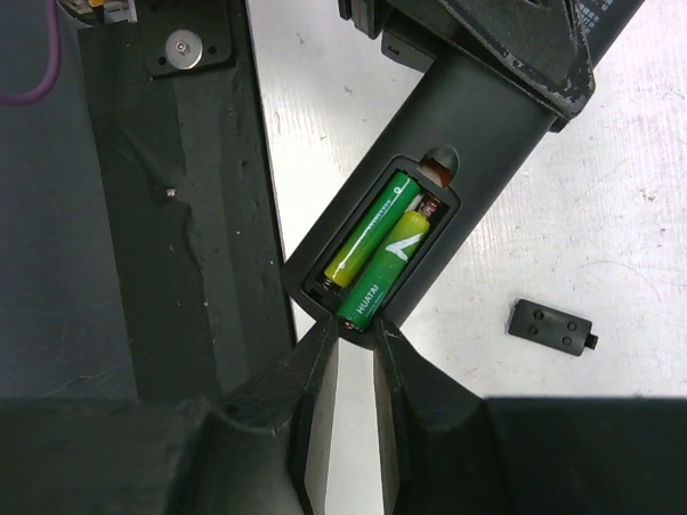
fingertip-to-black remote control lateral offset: right: 42 millimeters
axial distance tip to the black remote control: 55 millimeters
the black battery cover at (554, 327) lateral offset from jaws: right: 140 millimeters
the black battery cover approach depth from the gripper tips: 95 millimeters
